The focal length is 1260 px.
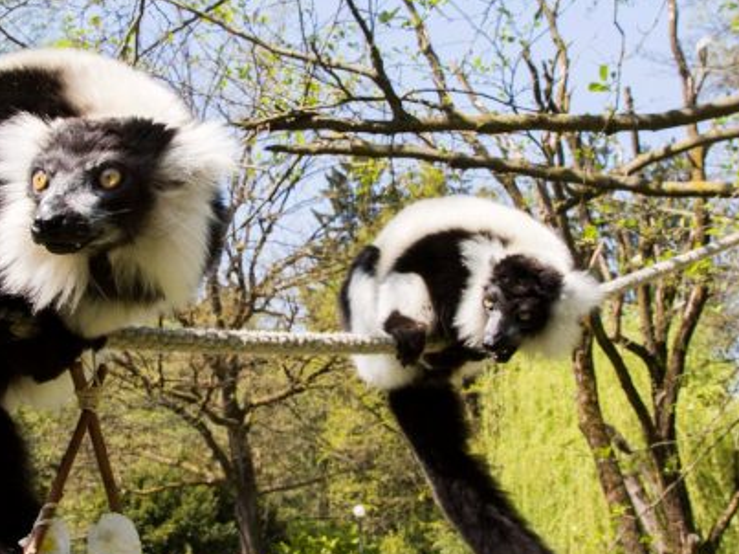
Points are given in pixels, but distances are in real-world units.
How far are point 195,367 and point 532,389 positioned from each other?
25.4 feet

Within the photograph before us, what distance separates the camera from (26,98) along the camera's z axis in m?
2.71

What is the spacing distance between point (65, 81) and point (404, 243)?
1.71m

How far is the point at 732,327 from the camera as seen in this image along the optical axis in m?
14.7

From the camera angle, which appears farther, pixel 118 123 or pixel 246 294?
pixel 246 294

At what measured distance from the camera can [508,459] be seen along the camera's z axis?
55.0 feet

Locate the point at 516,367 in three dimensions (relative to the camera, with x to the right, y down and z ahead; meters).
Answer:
(1.92, 1.19, 16.36)

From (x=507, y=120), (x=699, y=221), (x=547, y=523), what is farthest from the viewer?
(x=547, y=523)

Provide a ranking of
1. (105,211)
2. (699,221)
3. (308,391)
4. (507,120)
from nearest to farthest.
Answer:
(105,211)
(507,120)
(699,221)
(308,391)

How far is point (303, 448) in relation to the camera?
28.7 metres

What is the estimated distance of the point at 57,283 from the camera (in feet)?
8.19

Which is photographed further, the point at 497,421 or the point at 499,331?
the point at 497,421

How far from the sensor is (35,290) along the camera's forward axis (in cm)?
249

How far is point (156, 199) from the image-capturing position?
260cm

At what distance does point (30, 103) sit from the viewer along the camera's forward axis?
2.70 m

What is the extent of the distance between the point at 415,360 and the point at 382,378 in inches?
8.8

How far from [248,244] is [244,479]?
8.09 meters

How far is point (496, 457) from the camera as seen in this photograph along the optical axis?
16989mm

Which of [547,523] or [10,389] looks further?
[547,523]

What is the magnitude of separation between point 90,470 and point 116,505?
20699mm

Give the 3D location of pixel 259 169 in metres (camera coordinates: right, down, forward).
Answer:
(-0.46, -0.45, 5.35)

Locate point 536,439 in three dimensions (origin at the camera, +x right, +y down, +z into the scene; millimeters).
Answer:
(2190, 2129, 16340)

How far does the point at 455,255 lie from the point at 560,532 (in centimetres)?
1249
